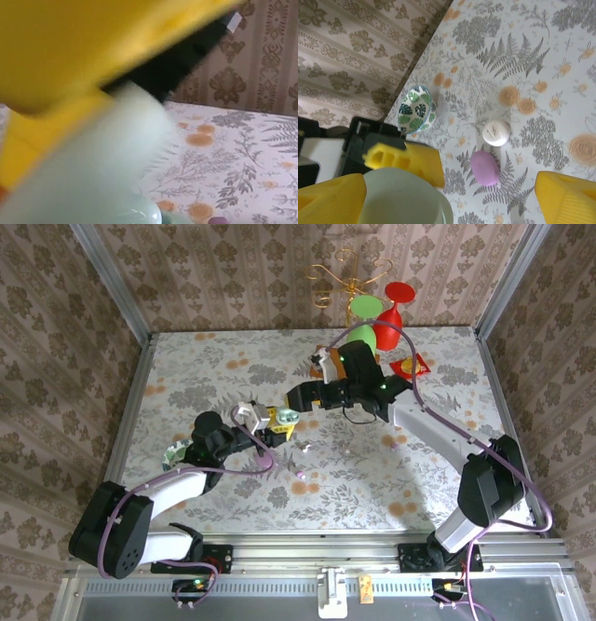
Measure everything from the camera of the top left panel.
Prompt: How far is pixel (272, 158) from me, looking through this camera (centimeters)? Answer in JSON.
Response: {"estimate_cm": 55.9}

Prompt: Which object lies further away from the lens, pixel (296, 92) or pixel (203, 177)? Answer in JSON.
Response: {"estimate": "pixel (296, 92)"}

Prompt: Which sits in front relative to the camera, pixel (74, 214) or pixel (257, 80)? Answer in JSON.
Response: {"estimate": "pixel (74, 214)"}

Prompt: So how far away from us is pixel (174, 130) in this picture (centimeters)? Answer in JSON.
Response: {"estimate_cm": 64.1}

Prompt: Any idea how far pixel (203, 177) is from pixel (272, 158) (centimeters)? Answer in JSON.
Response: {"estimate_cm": 10.9}

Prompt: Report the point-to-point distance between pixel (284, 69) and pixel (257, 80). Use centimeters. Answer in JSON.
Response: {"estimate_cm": 4.9}

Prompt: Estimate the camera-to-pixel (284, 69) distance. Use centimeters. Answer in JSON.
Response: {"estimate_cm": 72.1}

